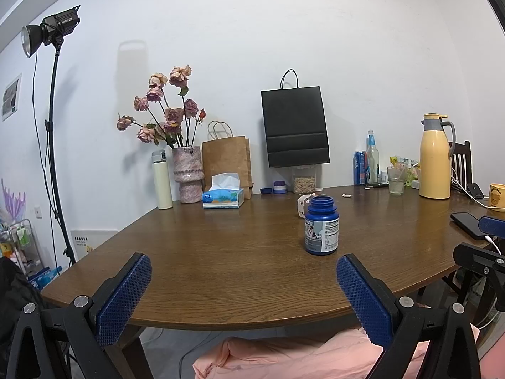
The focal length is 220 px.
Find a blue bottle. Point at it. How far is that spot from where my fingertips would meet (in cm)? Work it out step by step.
Where the fingertips would meet: pixel (243, 248), depth ≈ 13.1 cm
Blue bottle: pixel (321, 225), depth ≈ 35.9 cm
Ahead = object depth - fingertip depth = 35.9 - 13.1 = 22.8 cm
Right of the fingertips ≈ 13.5 cm
Down from the fingertips ≈ 2.4 cm
Distance = sqrt(ahead^2 + right^2 + down^2) = sqrt(22.8^2 + 13.5^2 + 2.4^2) = 26.6 cm
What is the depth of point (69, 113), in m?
0.95
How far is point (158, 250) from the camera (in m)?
0.45
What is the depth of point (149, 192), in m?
1.03
